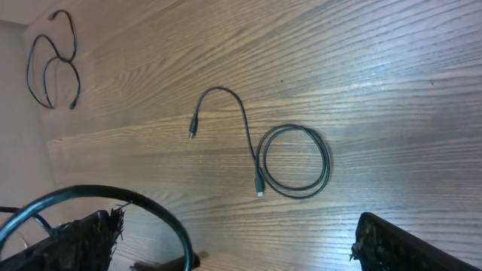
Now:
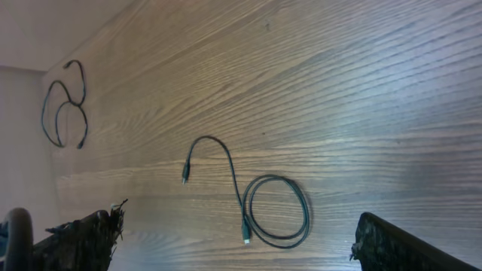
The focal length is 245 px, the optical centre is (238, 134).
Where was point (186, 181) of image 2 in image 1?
[193, 136]
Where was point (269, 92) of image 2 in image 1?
[289, 35]
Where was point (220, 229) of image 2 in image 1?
[230, 184]
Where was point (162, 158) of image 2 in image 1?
[166, 114]
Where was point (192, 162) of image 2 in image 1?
[200, 116]
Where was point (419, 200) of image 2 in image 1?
[449, 143]
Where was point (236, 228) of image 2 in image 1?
[248, 182]
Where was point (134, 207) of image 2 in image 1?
[135, 167]
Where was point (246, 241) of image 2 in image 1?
[259, 194]
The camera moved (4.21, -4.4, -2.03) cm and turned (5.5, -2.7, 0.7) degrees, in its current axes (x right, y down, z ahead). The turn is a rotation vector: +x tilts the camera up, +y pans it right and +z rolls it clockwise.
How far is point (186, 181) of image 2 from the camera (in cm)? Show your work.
In image 1: (193, 136)
Lens distortion: small
With the camera's turn undone = (193, 136) rotated by (-5.5, 2.7, -0.7) degrees = (205, 160)
Parallax in y = 160 - 181 = -21 px
Pixels from centre = 160 - 134 = 26 px
Depth = (focal length * move down - pixels from centre * move ahead) / parallax = (245 * (-4.4) - 26 * (-2.03)) / (-21) = (-1078 - (-52.78)) / (-21) = -1025.22 / (-21) = 48.8 cm
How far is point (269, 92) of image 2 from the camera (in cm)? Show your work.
In image 1: (289, 35)
Lens distortion: small
With the camera's turn undone = (289, 35) rotated by (-5.5, 2.7, -0.7) degrees = (298, 60)
Parallax in y = 60 - 92 = -32 px
Pixels from centre = 60 - 134 = -74 px
Depth = (focal length * move down - pixels from centre * move ahead) / parallax = (245 * (-4.4) - (-74) * (-2.03)) / (-32) = (-1078 - 150.22) / (-32) = -1228.22 / (-32) = 38.4 cm
